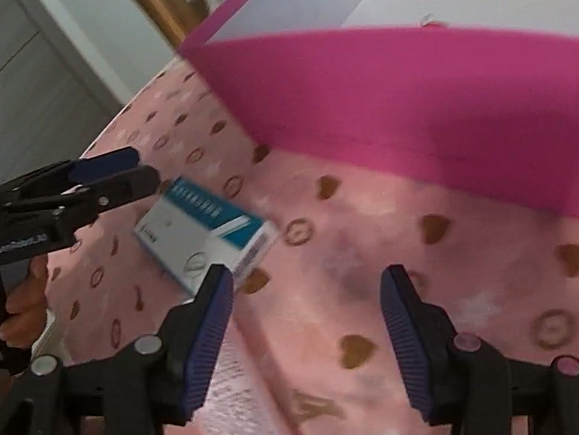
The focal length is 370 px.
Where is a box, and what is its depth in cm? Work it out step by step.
Location: (192, 231)
Edge pixels: (170, 275), (232, 204)
Span in pixels = √((232 − 170)² + (275 − 204)²) = 94 px
Real span ≈ 6.4 cm
Depth = focal length × real span / span in pixels = 370 × 6.4 / 94 = 25.2 cm
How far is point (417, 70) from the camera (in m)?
0.140
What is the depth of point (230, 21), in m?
0.266
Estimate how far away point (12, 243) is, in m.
0.143
